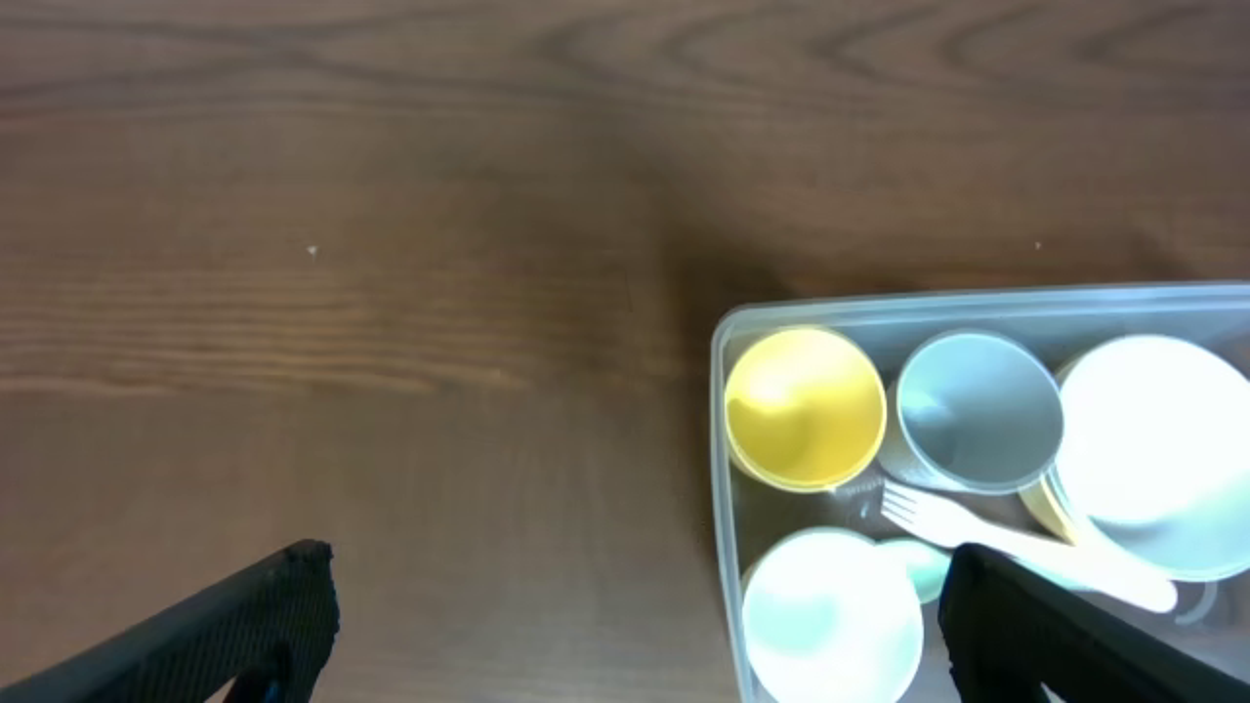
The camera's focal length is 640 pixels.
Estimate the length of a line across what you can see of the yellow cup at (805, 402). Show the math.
Real span ≈ 7.7 cm
Edges: (805, 329), (805, 491)
Apparent span = 491 - 329 = 162 px
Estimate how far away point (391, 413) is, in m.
0.382
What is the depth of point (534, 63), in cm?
45.0
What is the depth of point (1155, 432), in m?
0.346
